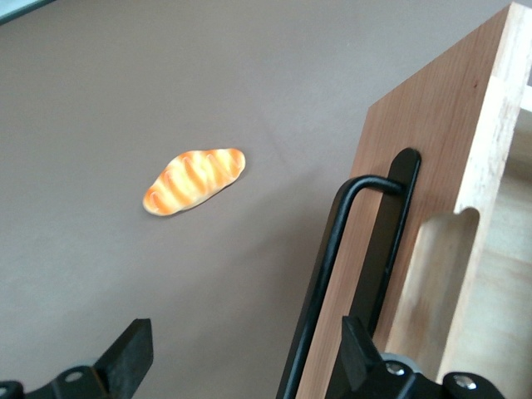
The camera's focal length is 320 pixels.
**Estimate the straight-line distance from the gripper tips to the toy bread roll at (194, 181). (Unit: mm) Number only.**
245

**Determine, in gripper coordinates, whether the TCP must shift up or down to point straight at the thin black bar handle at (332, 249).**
up

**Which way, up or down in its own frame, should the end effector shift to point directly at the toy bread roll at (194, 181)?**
up

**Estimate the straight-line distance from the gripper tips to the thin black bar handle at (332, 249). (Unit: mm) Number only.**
54

